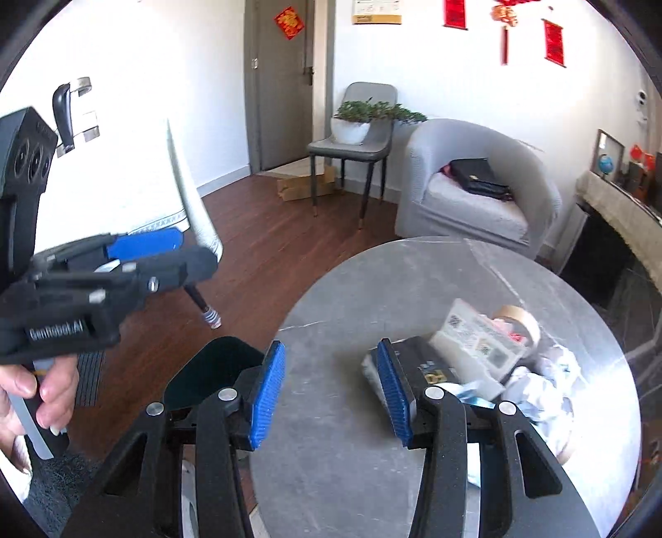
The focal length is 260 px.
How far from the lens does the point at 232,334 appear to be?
0.839 m

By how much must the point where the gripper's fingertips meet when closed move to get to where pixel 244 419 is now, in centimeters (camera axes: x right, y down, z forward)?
(-2.9, 0.9, -5.9)

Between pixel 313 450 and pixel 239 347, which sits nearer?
pixel 313 450

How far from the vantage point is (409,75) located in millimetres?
1113

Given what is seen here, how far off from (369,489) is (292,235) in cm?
128.5

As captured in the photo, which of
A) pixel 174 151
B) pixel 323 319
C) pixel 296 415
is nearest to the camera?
pixel 296 415

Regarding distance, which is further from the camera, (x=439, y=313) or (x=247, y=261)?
(x=247, y=261)

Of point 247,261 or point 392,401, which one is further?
point 247,261

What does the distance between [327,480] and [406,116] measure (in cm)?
148.4

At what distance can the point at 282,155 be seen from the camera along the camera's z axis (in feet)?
7.764

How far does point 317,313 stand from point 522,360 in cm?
21.5

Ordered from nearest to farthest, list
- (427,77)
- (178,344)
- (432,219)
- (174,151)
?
(174,151) < (178,344) < (432,219) < (427,77)

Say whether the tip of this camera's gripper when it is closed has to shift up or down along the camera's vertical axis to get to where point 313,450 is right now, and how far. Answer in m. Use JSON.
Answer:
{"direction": "down", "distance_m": 0.080}

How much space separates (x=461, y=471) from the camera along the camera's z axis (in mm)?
42

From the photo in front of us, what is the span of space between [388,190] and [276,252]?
0.928 metres

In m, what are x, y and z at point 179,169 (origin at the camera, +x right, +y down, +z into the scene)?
(-0.342, -0.249, 0.464)

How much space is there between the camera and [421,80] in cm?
110.0

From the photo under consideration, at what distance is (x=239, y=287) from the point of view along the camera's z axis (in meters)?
1.025

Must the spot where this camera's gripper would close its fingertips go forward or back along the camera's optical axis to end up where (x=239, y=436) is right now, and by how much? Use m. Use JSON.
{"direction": "back", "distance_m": 0.067}

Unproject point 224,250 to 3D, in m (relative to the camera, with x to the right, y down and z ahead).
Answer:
(-0.548, -0.147, 1.230)

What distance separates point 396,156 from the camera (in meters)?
1.471

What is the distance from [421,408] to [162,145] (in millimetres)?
610

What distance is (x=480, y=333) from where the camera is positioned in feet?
0.593

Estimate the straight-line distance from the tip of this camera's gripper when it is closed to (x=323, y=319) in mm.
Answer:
106

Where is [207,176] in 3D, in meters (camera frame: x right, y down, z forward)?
(-1.025, -0.858, 1.817)

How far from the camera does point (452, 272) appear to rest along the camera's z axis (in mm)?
293

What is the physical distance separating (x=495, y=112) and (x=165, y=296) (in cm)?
198.0
